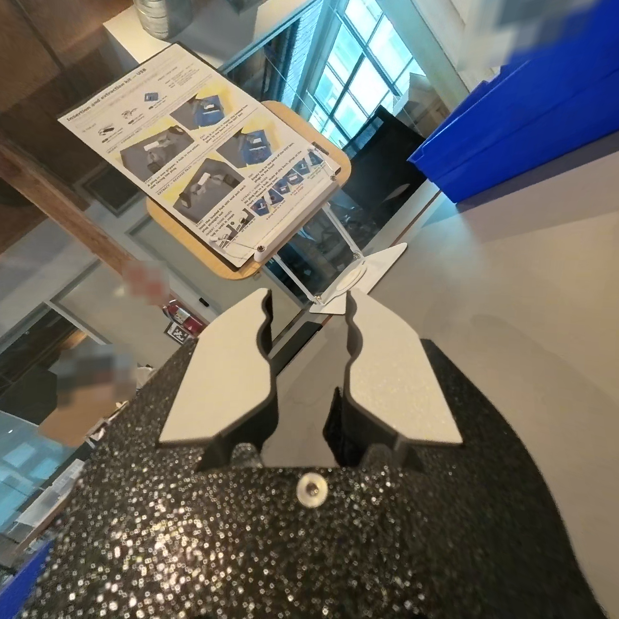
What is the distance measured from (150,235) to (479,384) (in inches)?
162.20

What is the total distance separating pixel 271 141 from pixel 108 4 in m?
3.171

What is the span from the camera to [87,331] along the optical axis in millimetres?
3237

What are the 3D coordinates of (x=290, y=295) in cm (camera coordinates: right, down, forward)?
(-29.3, -21.3, 403.3)

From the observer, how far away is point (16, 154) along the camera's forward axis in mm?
2107

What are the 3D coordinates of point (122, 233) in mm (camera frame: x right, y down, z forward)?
(-2401, -972, 3326)

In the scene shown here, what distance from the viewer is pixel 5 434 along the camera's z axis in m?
3.095

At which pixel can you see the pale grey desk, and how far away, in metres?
(502, 335), 0.171 metres

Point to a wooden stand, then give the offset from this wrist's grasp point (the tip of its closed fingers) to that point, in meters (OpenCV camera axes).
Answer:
[337, 152], offset (0.053, -0.297, 0.363)

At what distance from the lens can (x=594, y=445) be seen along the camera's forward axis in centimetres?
10.3

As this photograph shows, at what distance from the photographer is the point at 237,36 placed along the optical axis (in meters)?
2.457

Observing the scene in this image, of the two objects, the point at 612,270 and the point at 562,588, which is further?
the point at 612,270

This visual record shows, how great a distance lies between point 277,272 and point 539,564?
4199 millimetres

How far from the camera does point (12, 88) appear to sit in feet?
6.550

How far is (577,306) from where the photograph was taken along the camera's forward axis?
148 millimetres

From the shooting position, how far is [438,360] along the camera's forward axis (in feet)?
0.277

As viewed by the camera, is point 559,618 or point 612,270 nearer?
point 559,618

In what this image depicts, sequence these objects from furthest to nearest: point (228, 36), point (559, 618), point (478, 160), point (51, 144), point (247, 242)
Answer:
point (51, 144)
point (228, 36)
point (247, 242)
point (478, 160)
point (559, 618)

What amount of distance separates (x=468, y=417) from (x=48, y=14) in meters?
3.691
